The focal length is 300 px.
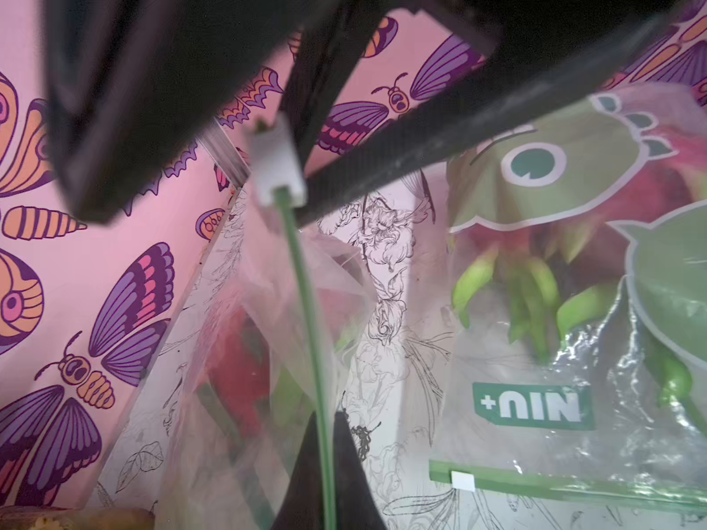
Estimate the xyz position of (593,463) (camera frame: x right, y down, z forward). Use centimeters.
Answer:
(14.4, 11.2, 19.4)

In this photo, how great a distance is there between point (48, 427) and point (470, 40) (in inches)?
20.38

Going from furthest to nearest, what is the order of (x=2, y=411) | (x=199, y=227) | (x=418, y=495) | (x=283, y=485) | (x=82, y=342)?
(x=199, y=227)
(x=82, y=342)
(x=2, y=411)
(x=418, y=495)
(x=283, y=485)

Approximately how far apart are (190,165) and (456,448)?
535 millimetres

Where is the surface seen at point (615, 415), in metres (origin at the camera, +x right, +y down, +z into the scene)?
(0.155, 0.084, 0.193)

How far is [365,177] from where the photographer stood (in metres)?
0.067

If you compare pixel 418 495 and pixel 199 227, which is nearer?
pixel 418 495

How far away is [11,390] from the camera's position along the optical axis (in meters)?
0.295

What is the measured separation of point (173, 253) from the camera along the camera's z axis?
469 millimetres

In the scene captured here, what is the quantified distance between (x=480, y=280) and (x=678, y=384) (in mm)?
122

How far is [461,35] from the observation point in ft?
0.218

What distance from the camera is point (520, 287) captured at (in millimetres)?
241

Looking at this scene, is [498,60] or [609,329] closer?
[498,60]

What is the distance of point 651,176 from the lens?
221 mm

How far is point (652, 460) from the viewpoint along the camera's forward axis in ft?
0.612

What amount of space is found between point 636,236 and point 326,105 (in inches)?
9.23

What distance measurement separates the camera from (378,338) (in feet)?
1.096

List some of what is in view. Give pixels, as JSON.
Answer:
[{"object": "white slider", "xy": [278, 170]}, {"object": "clear zip-top bag", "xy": [250, 349]}]
